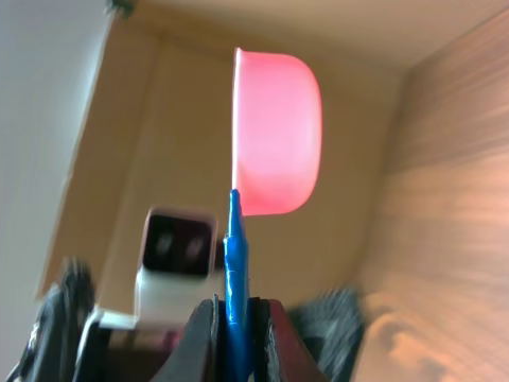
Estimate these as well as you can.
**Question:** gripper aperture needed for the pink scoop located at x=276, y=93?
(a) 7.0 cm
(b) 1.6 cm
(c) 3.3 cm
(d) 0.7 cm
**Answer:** c

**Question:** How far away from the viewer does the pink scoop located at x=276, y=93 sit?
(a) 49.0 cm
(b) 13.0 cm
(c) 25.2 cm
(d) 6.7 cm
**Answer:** b

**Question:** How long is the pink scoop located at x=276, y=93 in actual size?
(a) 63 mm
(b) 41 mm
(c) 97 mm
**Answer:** a

